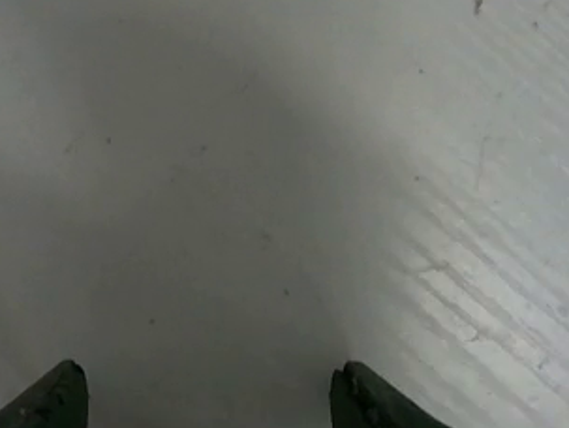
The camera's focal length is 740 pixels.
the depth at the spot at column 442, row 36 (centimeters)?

That's 14.3 centimetres.

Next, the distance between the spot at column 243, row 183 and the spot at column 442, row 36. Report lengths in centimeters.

Just about 4.6 centimetres.

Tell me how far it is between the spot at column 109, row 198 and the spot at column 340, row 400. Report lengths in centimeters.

approx 6.0 centimetres

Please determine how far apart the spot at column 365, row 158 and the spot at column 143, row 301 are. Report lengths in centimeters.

Roughly 5.2 centimetres.

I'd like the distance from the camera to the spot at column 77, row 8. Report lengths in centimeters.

It's about 14.1 centimetres away.

